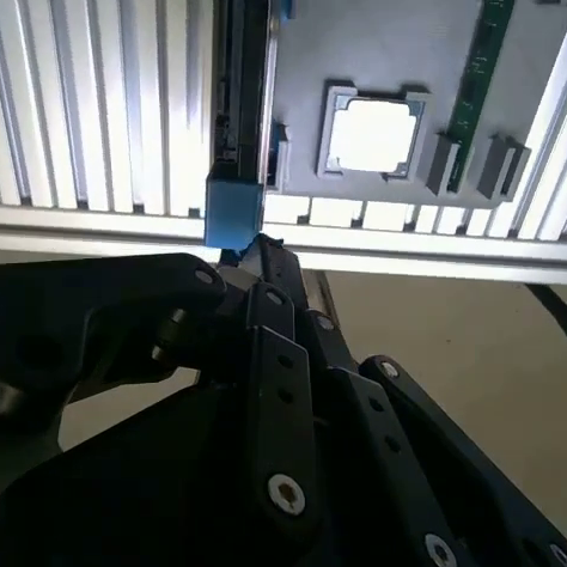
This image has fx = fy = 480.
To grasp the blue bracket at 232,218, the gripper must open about 0.8 in.
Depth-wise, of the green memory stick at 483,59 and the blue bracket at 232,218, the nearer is the blue bracket.
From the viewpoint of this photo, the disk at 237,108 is 6.2 in away.
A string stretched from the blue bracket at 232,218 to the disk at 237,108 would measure 1.5 in.
